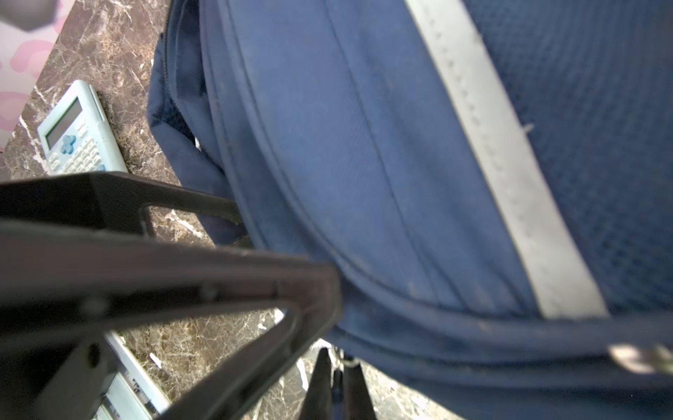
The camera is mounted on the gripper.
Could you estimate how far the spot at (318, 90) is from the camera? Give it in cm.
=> Roughly 6.8 centimetres
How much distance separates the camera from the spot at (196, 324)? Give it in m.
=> Roughly 0.183 metres
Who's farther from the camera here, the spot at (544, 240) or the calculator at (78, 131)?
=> The calculator at (78, 131)
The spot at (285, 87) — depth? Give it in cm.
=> Roughly 7.1 centimetres
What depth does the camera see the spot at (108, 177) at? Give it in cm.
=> Roughly 9.7 centimetres
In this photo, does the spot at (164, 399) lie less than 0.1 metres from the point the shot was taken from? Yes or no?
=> No
